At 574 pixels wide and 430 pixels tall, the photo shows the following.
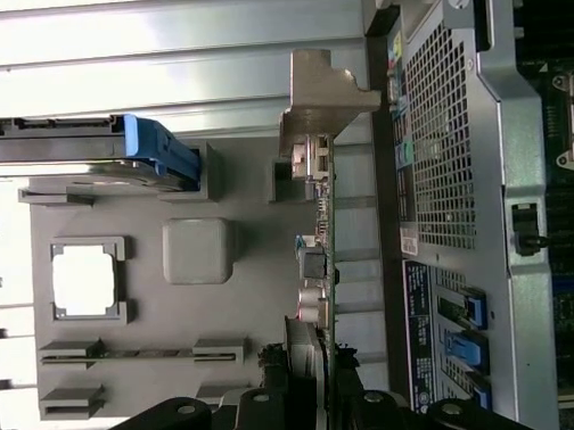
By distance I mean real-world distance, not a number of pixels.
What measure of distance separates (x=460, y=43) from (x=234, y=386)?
26.8 centimetres

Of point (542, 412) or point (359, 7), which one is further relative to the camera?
point (359, 7)

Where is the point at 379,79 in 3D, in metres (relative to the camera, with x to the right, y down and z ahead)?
(0.066, -0.096, 0.321)

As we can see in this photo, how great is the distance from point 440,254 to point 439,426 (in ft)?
0.52

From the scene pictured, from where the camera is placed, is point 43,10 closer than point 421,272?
No

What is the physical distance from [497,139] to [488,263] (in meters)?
0.05

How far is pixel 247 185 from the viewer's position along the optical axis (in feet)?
1.09

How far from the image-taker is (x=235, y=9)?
1.116 ft

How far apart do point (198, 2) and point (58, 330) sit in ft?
0.87

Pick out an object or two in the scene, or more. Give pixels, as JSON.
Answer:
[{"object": "gpu", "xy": [313, 240]}]

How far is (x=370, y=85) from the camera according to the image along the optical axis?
0.32 metres

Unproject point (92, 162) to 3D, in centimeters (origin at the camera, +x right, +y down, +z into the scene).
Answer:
(-8.0, -2.2, 18.5)

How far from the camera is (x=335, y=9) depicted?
33.9 centimetres

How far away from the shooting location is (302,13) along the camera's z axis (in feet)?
1.11

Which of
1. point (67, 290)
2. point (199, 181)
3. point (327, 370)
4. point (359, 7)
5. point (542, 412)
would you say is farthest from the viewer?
point (359, 7)

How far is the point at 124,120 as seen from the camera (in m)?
0.17

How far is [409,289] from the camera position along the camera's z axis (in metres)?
0.32

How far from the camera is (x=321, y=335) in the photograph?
15.1 cm
